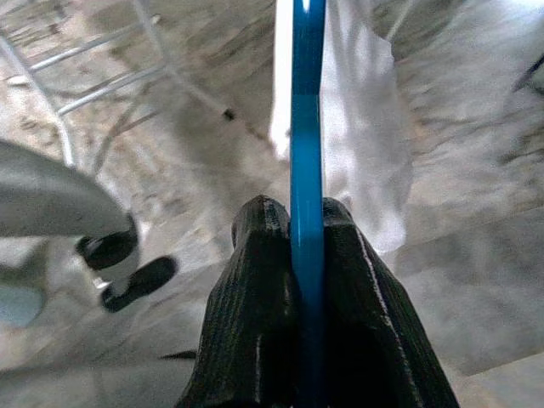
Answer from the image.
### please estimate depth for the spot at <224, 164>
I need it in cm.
93.8 cm

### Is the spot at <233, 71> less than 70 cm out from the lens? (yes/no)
no

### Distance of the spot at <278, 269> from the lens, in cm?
6.2 cm

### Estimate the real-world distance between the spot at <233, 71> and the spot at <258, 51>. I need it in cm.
11.5 cm

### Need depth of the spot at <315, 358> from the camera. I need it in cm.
6.1 cm

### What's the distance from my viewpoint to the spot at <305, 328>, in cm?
6.2 cm

